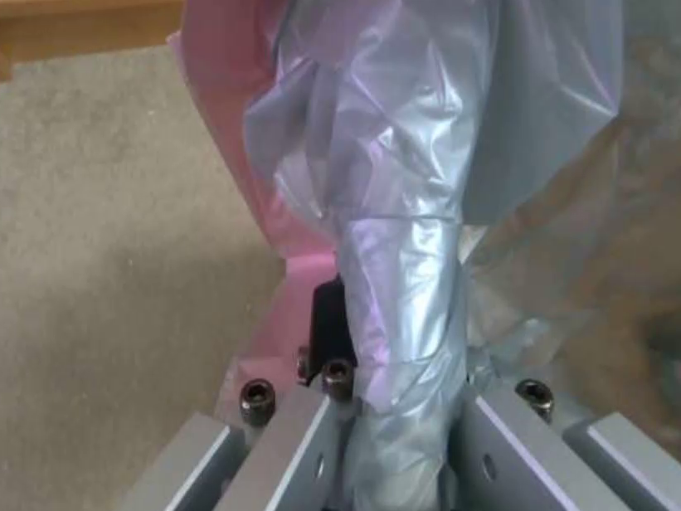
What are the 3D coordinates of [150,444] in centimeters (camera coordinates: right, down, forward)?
(-16.0, 11.9, 33.8)

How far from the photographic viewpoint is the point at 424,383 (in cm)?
9.2

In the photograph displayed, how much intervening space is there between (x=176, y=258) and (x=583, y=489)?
0.373 meters

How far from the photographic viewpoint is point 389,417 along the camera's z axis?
0.301 feet

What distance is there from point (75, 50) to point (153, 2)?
10.0 cm

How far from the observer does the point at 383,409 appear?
0.092 m

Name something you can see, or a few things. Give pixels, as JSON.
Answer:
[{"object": "garbage bag", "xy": [406, 257]}]

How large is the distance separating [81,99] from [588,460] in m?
0.471

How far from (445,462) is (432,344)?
0.074ft

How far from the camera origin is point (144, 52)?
427 millimetres

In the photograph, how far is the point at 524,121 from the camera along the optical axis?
12.0 centimetres

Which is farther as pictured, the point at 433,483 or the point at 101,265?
the point at 101,265

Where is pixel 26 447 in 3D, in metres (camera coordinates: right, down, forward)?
(-0.257, 0.118, 0.324)

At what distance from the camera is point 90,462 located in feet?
1.076

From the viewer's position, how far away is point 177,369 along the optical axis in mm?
359

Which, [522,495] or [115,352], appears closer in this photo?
[522,495]

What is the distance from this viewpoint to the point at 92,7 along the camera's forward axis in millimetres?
365

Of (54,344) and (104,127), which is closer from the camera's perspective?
(54,344)
